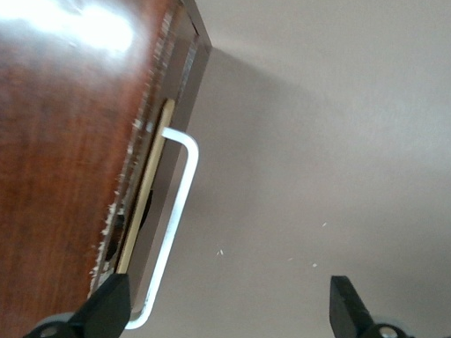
To line the gripper up with the handle seen at (174, 135), it should move five centimetres left and eight centimetres up.
The fingertips would draw level with the handle seen at (174, 135) after a forward move of ten centimetres.
